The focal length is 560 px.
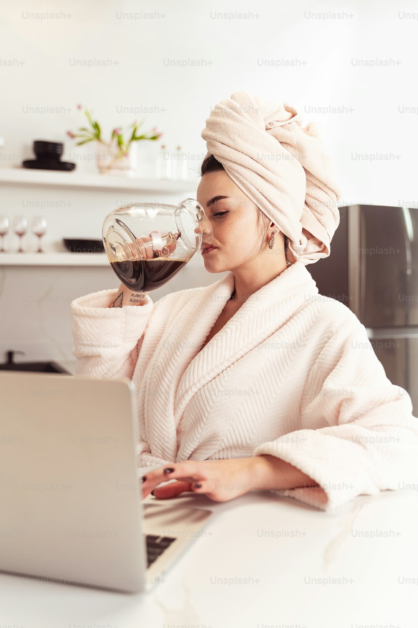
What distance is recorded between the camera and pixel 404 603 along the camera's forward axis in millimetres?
619

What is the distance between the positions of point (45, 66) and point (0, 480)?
2.82m

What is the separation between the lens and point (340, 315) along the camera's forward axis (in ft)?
4.04

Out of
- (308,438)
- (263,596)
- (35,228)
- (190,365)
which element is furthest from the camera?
(35,228)

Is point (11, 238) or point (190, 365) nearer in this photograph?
point (190, 365)

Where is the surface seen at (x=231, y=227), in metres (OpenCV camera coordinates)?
(0.06, -0.21, 1.36)

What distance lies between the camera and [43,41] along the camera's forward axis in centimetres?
294

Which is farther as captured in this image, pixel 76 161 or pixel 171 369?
pixel 76 161

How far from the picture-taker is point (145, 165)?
321 centimetres

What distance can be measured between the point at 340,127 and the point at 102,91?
1540 mm

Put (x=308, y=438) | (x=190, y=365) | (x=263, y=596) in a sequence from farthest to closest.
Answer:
(x=190, y=365), (x=308, y=438), (x=263, y=596)

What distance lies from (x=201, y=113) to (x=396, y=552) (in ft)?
9.80

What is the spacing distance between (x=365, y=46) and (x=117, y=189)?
6.17ft

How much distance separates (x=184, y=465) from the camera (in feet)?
2.74

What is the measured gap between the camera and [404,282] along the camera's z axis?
2.93m

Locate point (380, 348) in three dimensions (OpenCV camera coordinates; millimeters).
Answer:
(882, 176, 2889)

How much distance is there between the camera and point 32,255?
9.20 ft

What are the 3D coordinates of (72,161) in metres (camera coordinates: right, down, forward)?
(-0.74, -0.82, 3.03)

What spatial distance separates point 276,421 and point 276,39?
9.61ft

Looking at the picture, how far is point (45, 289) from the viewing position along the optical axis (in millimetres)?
3057

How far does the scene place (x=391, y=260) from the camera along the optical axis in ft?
9.45

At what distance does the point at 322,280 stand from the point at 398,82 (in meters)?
1.56

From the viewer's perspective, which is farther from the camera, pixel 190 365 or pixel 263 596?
pixel 190 365
